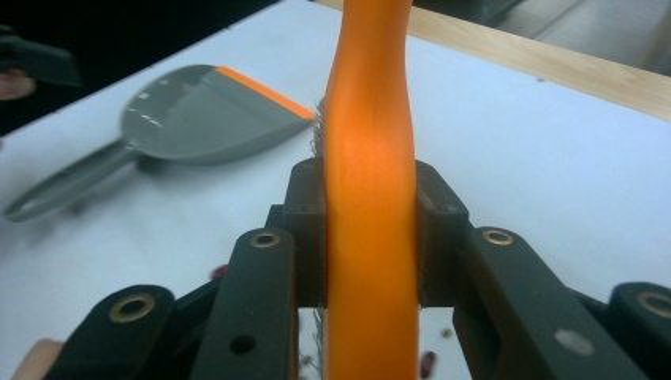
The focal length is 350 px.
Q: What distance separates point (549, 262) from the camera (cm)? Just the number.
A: 21.9
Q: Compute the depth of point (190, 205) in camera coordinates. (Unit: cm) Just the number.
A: 29.3
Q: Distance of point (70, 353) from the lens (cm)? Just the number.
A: 5.0
